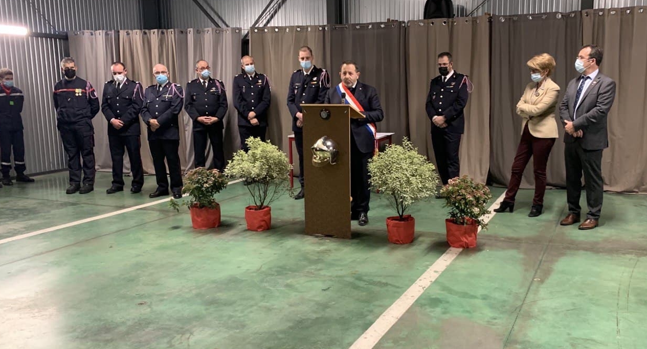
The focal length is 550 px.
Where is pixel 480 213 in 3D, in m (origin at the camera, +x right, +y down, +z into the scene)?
(1.21, 0.30, 4.27)

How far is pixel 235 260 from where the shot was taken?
4.22m

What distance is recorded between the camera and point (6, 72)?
7.63 metres

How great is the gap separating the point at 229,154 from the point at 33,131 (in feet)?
10.2

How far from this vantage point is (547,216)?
17.8 ft

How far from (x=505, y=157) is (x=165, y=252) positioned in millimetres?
4426

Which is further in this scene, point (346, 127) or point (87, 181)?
point (87, 181)

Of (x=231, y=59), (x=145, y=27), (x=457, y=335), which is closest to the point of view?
(x=457, y=335)

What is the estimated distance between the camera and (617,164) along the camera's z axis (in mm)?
6418

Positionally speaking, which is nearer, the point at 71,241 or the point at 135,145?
the point at 71,241

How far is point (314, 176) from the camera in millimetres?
4708

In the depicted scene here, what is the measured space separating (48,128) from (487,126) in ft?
21.9

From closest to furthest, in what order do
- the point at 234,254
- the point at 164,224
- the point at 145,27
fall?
the point at 234,254 → the point at 164,224 → the point at 145,27

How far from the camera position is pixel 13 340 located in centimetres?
293

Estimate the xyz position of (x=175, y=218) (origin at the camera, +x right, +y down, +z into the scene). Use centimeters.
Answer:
(-151, 45, 563)

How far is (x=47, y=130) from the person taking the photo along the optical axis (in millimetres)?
8739

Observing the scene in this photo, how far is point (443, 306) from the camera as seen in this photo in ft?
10.6

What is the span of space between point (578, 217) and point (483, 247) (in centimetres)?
127

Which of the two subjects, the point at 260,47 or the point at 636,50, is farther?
the point at 260,47

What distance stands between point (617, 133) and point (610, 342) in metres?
4.32

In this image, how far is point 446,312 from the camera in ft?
10.4

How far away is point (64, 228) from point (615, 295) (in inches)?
186

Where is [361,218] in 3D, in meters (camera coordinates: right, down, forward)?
(0.36, 0.42, 5.22)
